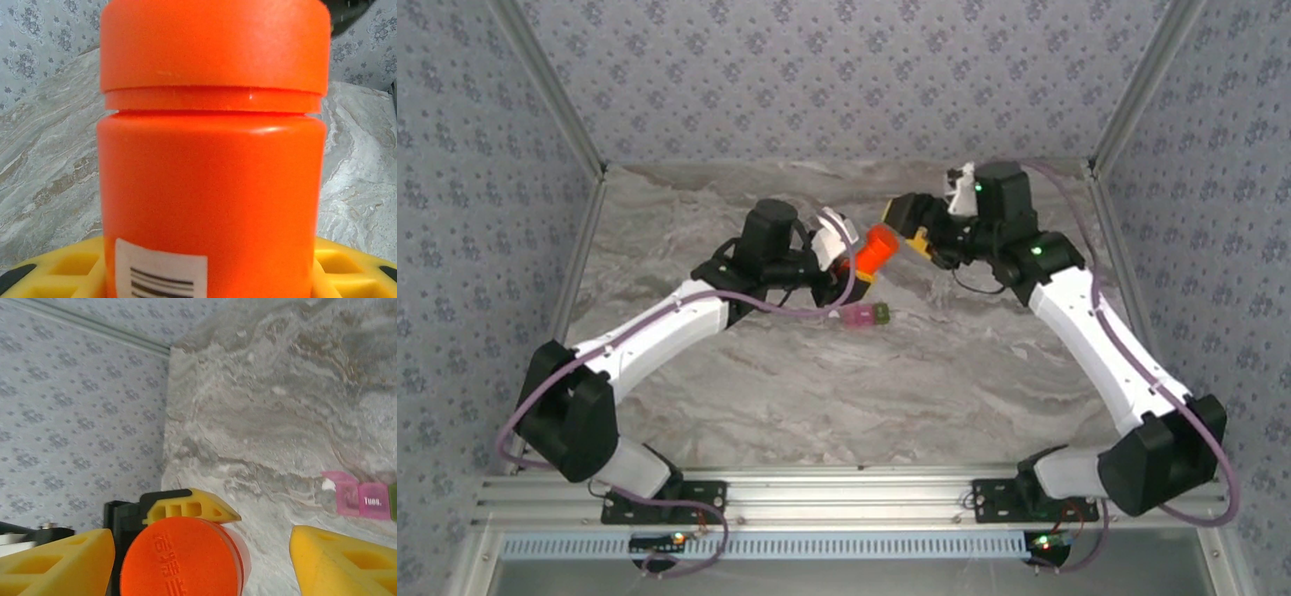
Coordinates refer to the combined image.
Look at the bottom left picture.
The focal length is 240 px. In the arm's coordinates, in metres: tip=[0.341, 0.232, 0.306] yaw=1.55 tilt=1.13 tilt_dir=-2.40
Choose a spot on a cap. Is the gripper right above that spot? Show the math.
Cap: pixel (180, 561)
Where the gripper would land: (219, 537)
Gap right in the picture ≈ -0.013 m
Gap up in the picture ≈ -0.010 m
Picture right, in the arm's axes = (cos(yaw), sin(yaw)) = (cos(1.55), sin(1.55)) = (0.021, 1.000)
Picture up, in the arm's axes = (-sin(yaw), cos(yaw)) = (-1.000, 0.021)
Move = gap right * picture right + gap up * picture up = -0.013 * (0.021, 1.000) + (-0.010) * (-1.000, 0.021) = (0.010, -0.013) m
New position = tip + move = (0.341, 0.232) + (0.010, -0.013) = (0.351, 0.219) m
Length of the move = sqrt(0.010^2 + (-0.013)^2) = 0.016 m
Lined up (within 0.02 m)? 0.016 < 0.02, so yes
